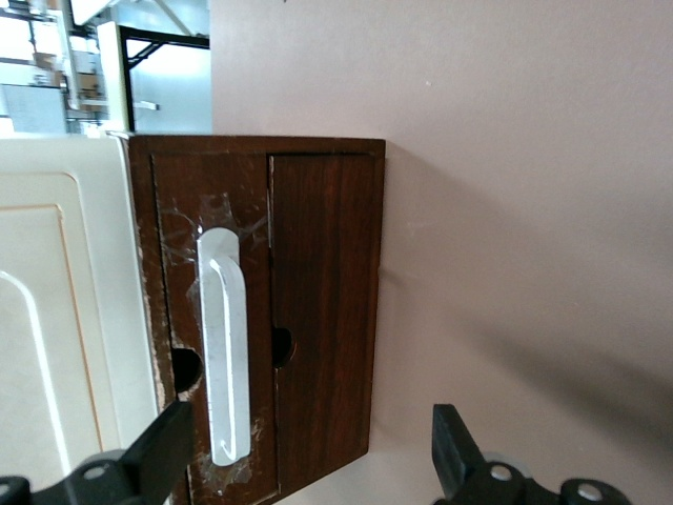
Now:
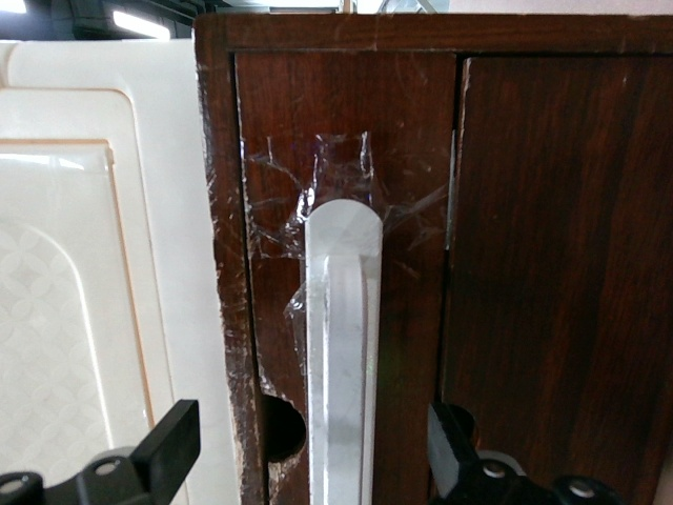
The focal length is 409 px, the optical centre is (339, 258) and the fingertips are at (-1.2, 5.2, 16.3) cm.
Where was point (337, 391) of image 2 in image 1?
[235, 324]
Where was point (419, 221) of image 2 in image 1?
[254, 235]
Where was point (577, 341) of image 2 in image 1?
[333, 282]
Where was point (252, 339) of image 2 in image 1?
[167, 315]
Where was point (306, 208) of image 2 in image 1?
[197, 234]
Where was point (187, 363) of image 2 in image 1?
[119, 342]
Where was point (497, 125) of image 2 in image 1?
[287, 186]
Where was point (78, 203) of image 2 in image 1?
[31, 247]
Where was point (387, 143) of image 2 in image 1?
[236, 197]
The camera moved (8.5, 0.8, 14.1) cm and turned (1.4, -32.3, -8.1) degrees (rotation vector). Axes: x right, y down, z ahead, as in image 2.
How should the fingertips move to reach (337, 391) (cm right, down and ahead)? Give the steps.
Match in image 1: (235, 324)
Lens distortion: small
Corrected for the turn = (235, 324) rotated by (-1.4, 32.3, 8.1) degrees = (462, 337)
Parallax in x = 462 - 337 = 125 px
Pixels from centre = 462 - 339 = 123 px
Depth = (focal length · move right - pixels from centre · move ahead) / parallax = (409 · 8.5 - 123 · 14.1) / 125 = (3476.5 - 1734.3) / 125 = 1742.2 / 125 = 13.9 cm
Right of the camera = (x - centre x) · depth / focal length = (337 - 339) · 13.9 / 409 = -0.1 cm
Down from the camera = (y - centre y) · depth / focal length = (391 - 258) · 13.9 / 409 = 4.5 cm
Offset = (right, down, depth) - fingertips = (-0.1, 4.5, 13.9) - (-1.2, 5.2, 16.3) = (1.1, -0.7, -2.4) cm
Between the fingers? maybe
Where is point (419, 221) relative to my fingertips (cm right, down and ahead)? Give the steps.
Match in image 1: (254, 235)
Lens distortion: small
Corrected for the turn = (254, 235) rotated by (-1.4, 32.3, 8.1) degrees = (495, 249)
Parallax in x = 495 - 419 = 76 px
Pixels from centre = 495 - 339 = 156 px
Depth = (focal length · move right - pixels from centre · move ahead) / parallax = (409 · 8.5 - 156 · 14.1) / 76 = (3476.5 - 2199.6) / 76 = 1276.9 / 76 = 16.8 cm
Right of the camera = (x - centre x) · depth / focal length = (419 - 339) · 16.8 / 409 = 3.3 cm
Down from the camera = (y - centre y) · depth / focal length = (221 - 258) · 16.8 / 409 = -1.5 cm
Offset = (right, down, depth) - fingertips = (3.3, -1.5, 16.8) - (-1.2, 5.2, 16.3) = (4.5, -6.7, 0.5) cm
Between the fingers? no
